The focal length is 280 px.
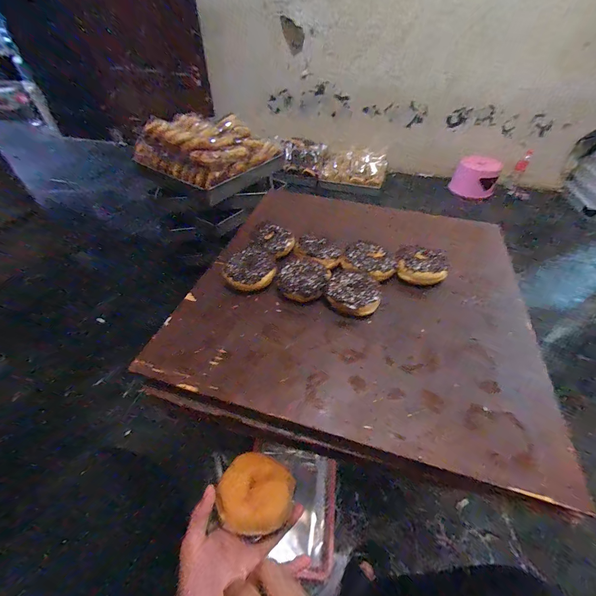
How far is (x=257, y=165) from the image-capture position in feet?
3.367

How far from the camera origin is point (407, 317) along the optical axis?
0.473 meters

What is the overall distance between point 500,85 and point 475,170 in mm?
491

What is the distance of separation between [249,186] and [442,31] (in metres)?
1.498

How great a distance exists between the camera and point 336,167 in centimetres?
179.4

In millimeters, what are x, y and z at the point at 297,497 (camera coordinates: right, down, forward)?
(-1, 472, 670)

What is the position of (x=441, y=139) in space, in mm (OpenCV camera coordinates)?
(929, -1027, 1841)

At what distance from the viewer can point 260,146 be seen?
996 mm

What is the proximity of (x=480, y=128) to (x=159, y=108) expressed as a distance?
6.093 ft

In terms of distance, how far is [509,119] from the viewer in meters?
1.731

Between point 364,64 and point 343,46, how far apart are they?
6.43 inches

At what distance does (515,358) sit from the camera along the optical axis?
0.423 m

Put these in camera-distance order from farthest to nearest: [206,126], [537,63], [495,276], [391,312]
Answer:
1. [537,63]
2. [206,126]
3. [495,276]
4. [391,312]

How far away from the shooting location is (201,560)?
0.974ft

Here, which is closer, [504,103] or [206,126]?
[206,126]

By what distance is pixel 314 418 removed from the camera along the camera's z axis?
1.195ft

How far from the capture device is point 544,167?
1.742 metres

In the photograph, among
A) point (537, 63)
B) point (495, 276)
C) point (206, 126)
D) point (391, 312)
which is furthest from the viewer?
point (537, 63)

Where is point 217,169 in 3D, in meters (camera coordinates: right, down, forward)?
(-0.255, -0.406, 0.894)

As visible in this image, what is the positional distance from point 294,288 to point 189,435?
0.864 ft

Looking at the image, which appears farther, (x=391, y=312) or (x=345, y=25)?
(x=345, y=25)

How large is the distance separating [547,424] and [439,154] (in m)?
2.001

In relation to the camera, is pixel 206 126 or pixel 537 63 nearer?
pixel 206 126
